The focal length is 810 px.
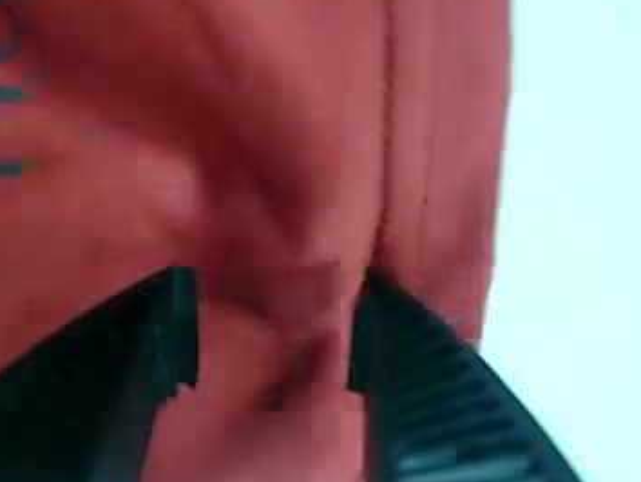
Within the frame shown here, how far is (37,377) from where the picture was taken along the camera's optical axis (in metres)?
0.104

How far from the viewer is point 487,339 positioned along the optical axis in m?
0.206

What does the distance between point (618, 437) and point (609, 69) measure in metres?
0.094

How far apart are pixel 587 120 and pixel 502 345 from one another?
0.206 feet

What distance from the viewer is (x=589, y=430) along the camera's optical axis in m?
0.215

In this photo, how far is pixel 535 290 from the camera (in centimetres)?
21.1

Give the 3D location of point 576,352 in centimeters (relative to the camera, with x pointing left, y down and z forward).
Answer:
(-6.4, 2.7, 21.4)

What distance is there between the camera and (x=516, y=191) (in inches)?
8.30

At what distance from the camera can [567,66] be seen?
0.712 feet

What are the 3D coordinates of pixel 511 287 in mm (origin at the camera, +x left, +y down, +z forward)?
(-47, 11, 209)

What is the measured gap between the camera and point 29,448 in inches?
3.62

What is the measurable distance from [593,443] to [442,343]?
114 mm

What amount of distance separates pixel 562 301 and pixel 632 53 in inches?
2.74

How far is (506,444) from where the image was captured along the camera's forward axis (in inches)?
3.87

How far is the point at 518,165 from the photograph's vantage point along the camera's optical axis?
211mm

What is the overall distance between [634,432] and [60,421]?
0.166 m

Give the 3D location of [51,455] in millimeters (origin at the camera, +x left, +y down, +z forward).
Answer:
(30, 24, 91)
